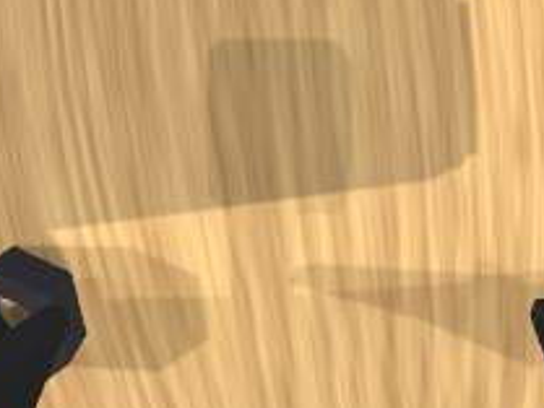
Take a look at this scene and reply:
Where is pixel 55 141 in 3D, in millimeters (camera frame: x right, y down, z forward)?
(-56, -16, 128)

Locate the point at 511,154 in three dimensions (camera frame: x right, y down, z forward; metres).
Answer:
(0.064, -0.013, 0.132)

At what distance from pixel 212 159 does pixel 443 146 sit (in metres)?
0.059

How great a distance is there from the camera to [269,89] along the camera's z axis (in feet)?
0.416

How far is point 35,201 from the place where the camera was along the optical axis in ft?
0.433

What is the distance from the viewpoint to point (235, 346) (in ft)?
0.470

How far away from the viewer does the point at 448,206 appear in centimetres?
13.5

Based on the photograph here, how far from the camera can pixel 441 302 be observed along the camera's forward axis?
14.2cm

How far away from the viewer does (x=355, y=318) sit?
0.142m

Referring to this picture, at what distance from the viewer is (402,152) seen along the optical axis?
131 mm

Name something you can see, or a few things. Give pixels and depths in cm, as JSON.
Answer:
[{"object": "nut", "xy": [24, 287], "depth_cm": 12.0}]

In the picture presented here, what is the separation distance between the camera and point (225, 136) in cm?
12.9
